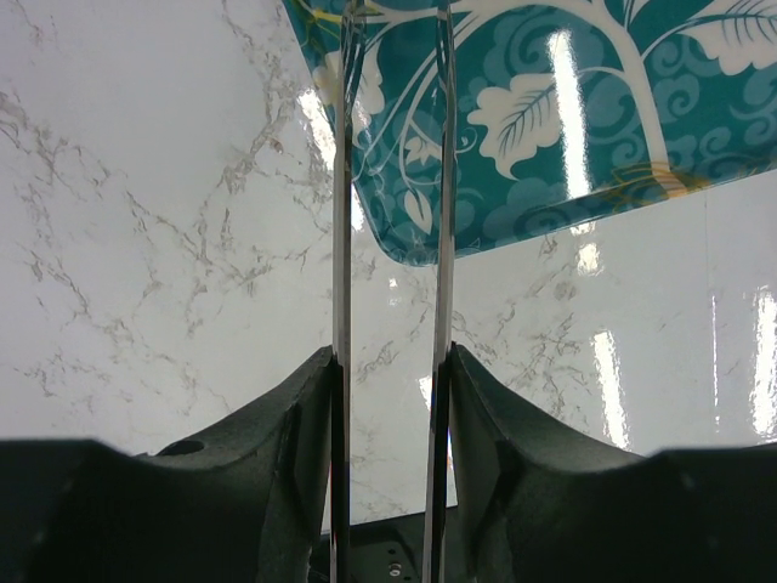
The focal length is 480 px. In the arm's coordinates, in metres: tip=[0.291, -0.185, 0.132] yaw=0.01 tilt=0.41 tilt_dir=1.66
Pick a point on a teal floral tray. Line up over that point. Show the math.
Teal floral tray: at (602, 108)
Spot straight below the gripper: (399, 227)
Gap right in the image ≈ 0.096 m
Gap up in the image ≈ 0.060 m
Image right, in the arm's axes = (cos(yaw), sin(yaw)) = (cos(0.01), sin(0.01)) = (1.000, 0.010)
Image up, in the arm's axes = (-sin(yaw), cos(yaw)) = (-0.010, 1.000)
Move = gap right × image right + gap up × image up = 0.096 × (1.000, 0.010) + 0.060 × (-0.010, 1.000) = (0.095, 0.061) m
Goal = tip + move = (0.291, -0.185) + (0.095, 0.061) = (0.386, -0.124) m
Length of the move = √(0.095² + 0.061²) = 0.113 m
Lined up already (within 0.02 m)? 0.113 ≥ 0.02, so no
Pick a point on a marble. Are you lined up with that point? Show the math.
Marble: at (165, 139)
Spot straight below the gripper: (399, 227)
Gap right in the image ≈ -0.118 m
Gap up in the image ≈ 0.046 m
Image right, in the arm's axes = (cos(yaw), sin(yaw)) = (cos(0.01), sin(0.01)) = (1.000, 0.010)
Image up, in the arm's axes = (-sin(yaw), cos(yaw)) = (-0.010, 1.000)
Move = gap right × image right + gap up × image up = -0.118 × (1.000, 0.010) + 0.046 × (-0.010, 1.000) = (-0.118, 0.045) m
Goal = tip + move = (0.291, -0.185) + (-0.118, 0.045) = (0.173, -0.140) m
Length of the move = √((-0.118)² + 0.045²) = 0.126 m
Lined up (within 0.02 m)? 0.126 ≥ 0.02, so no
